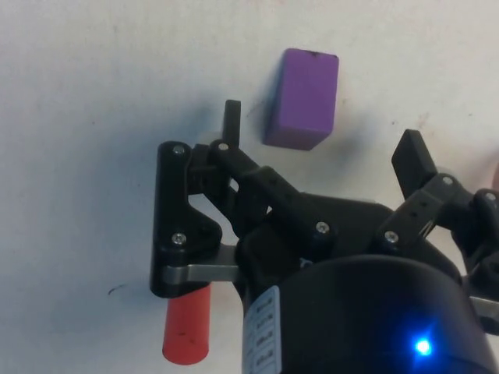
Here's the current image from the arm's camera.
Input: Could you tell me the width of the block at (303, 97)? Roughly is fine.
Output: 32 millimetres
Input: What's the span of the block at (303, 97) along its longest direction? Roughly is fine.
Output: 56 millimetres
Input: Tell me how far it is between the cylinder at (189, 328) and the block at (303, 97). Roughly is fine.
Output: 155 millimetres
